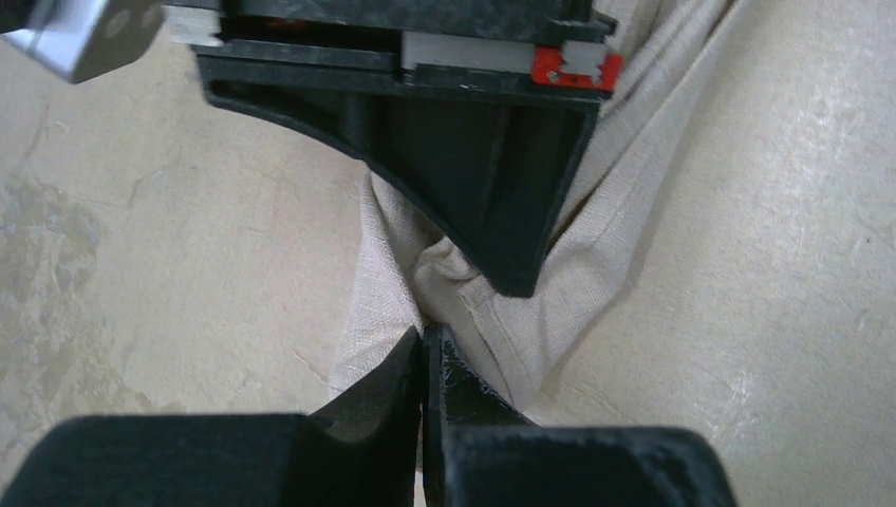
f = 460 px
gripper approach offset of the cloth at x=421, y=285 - 0.7 inches
